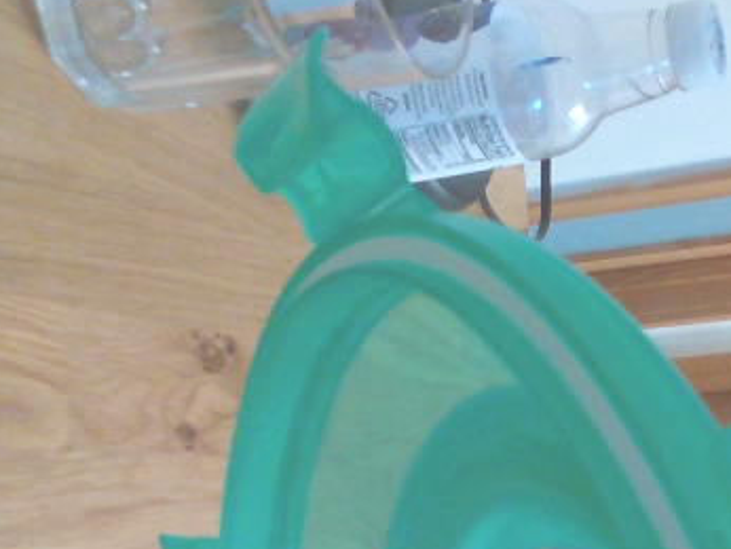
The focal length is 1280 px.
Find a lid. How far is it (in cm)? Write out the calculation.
Location: (694, 28)
Edges: (690, 1), (703, 86)
Size in the image = sqrt((703 - 690)^2 + (86 - 1)^2) = 86 px
Real size: about 3.3 cm
Distance = focal length * real size / size in the image = 1280 * 3.3 / 86 = 49.1 cm
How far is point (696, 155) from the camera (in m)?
1.096
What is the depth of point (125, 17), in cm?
44.4
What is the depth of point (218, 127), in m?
0.544
